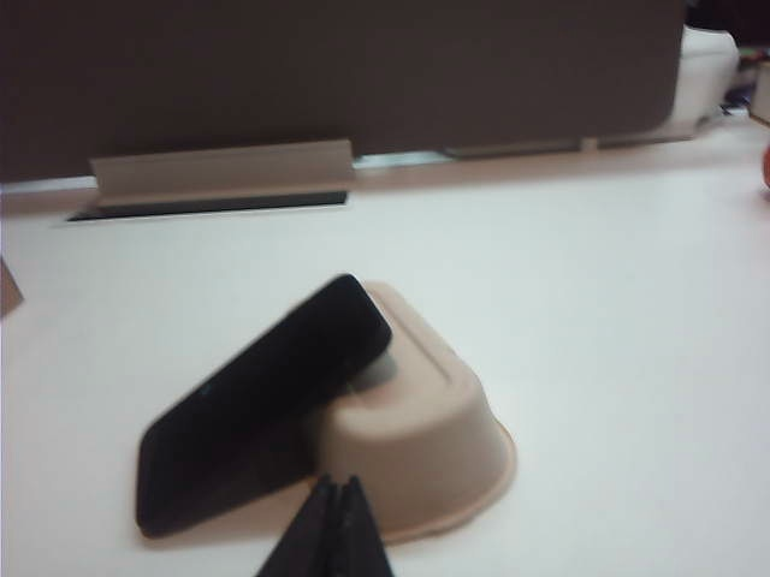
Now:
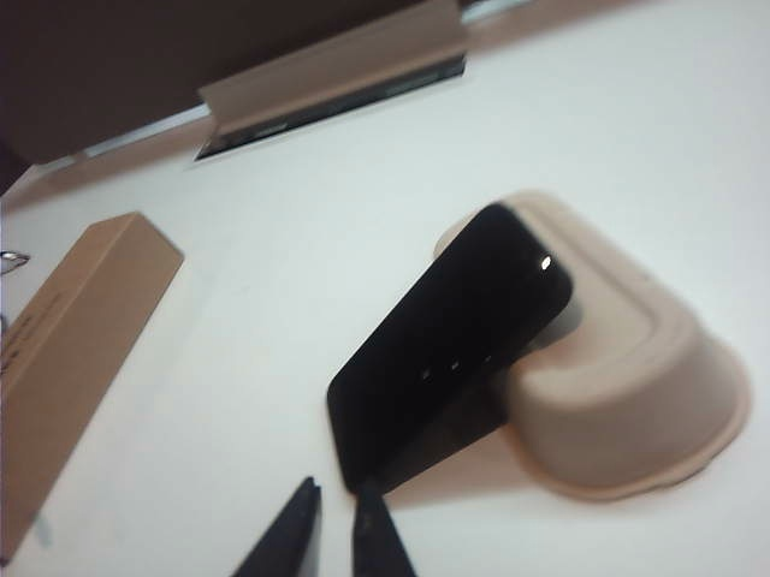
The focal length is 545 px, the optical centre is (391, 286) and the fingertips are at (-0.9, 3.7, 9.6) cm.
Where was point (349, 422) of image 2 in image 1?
[159, 461]
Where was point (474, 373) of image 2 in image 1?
[296, 404]
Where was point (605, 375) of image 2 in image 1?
[403, 415]
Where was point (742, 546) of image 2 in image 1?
out of view
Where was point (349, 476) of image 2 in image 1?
[143, 514]
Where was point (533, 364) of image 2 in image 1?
[347, 404]
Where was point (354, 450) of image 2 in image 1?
[157, 485]
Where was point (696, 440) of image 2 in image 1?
[467, 492]
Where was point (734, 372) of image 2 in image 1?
[506, 445]
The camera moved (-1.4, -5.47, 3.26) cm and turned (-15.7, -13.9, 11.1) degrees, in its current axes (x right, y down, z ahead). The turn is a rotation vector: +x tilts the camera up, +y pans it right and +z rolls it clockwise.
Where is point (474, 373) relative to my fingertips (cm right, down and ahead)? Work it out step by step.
In image 1: (296, 404)
Lens distortion: small
With the camera's turn undone = (296, 404) rotated by (15.7, 13.9, -11.1) degrees = (439, 255)
Parallax in y = 255 − 373 = -118 px
Pixels from centre = 255 − 286 = -31 px
Depth = (focal length × move down − pixels from centre × move ahead) / parallax = (545 × (-5.47) − (-31) × 3.26) / (-118) = (-2981.15 − (-101.06)) / (-118) = -2880.09 / (-118) = 24.4 cm
Right of the camera = (x − centre x) × depth / focal length = (474 − 391) × 24.4 / 545 = 3.7 cm
Down from the camera = (y − centre y) × depth / focal length = (373 − 286) × 24.4 / 545 = 3.9 cm
From the fingertips = (right, down, depth) − fingertips = (3.7, 3.9, 24.4) − (-0.9, 3.7, 9.6) = (4.6, 0.2, 14.8) cm
Is that point where the fingertips would close? no
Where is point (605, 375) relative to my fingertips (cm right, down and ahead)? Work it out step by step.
In image 1: (403, 415)
Lens distortion: small
With the camera's turn undone = (403, 415) rotated by (15.7, 13.9, -11.1) degrees = (547, 248)
Parallax in y = 248 − 375 = -127 px
Pixels from centre = 248 − 286 = -38 px
Depth = (focal length × move down − pixels from centre × move ahead) / parallax = (545 × (-5.47) − (-38) × 3.26) / (-127) = (-2981.15 − (-123.88)) / (-127) = -2857.27 / (-127) = 22.5 cm
Right of the camera = (x − centre x) × depth / focal length = (605 − 391) × 22.5 / 545 = 8.8 cm
Down from the camera = (y − centre y) × depth / focal length = (375 − 286) × 22.5 / 545 = 3.7 cm
From the fingertips = (right, down, depth) − fingertips = (8.8, 3.7, 22.5) − (-0.9, 3.7, 9.6) = (9.7, 0.0, 12.9) cm
Is that point where the fingertips would close? no
